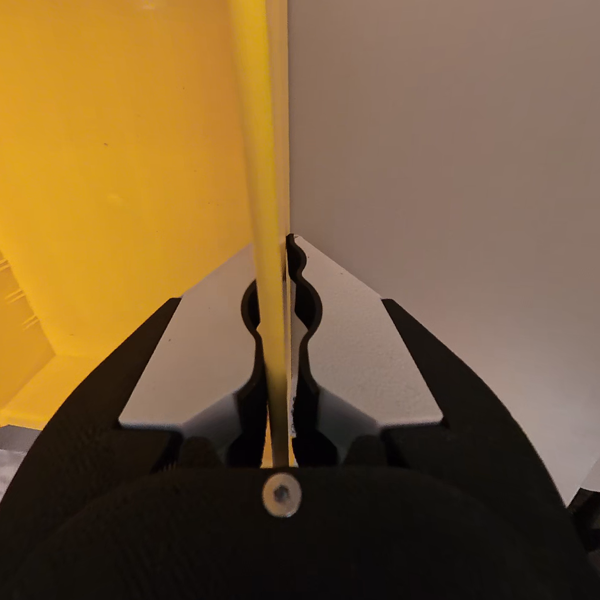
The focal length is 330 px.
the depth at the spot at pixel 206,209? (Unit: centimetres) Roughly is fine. I'd estimate 17 centimetres.
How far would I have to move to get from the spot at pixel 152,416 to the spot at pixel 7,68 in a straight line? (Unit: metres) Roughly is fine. The distance is about 0.18 metres.
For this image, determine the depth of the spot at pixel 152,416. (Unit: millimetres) About 67 millimetres.
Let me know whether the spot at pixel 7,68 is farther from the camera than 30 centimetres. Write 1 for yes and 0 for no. 0
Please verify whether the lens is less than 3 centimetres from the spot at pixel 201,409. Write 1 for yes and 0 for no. 0
